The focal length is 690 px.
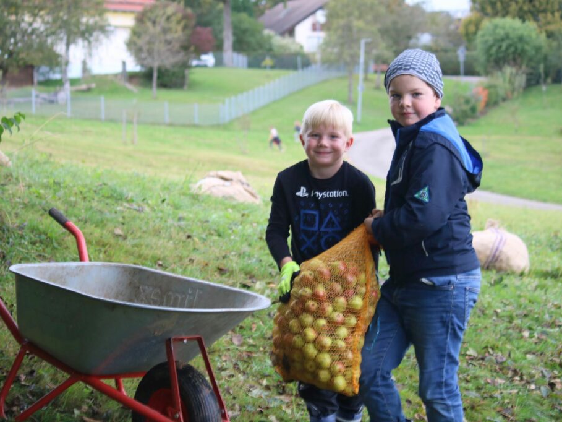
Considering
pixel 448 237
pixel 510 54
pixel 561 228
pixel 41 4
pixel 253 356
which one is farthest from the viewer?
pixel 510 54

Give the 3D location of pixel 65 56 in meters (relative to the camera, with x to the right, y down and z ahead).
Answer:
(-12.70, -9.08, 40.90)

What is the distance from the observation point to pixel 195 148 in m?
26.6

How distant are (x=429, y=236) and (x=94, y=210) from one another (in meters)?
4.30

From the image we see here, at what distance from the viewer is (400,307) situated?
2887mm

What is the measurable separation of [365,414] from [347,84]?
55.7 meters

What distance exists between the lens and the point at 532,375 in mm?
4842

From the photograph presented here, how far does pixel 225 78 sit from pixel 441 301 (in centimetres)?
5591

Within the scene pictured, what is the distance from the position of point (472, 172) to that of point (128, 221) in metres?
4.24

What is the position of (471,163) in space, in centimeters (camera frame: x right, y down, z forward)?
(77, -19, 278)

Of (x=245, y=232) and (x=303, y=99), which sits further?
(x=303, y=99)

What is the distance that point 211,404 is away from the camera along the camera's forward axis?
2.77 m

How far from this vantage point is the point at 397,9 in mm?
62521

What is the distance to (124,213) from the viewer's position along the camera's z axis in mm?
6639

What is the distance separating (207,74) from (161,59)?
1154 centimetres

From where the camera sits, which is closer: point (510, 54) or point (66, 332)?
point (66, 332)

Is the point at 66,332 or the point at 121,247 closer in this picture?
the point at 66,332

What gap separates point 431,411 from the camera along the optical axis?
9.34 feet

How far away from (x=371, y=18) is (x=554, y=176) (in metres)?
29.7

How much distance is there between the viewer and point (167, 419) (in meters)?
2.69

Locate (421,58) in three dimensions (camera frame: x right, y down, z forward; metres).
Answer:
(0.58, -0.63, 2.85)

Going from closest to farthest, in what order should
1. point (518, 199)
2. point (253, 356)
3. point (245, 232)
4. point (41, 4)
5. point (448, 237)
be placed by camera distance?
point (448, 237) < point (253, 356) < point (245, 232) < point (518, 199) < point (41, 4)

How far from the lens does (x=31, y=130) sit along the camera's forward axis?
1820 cm
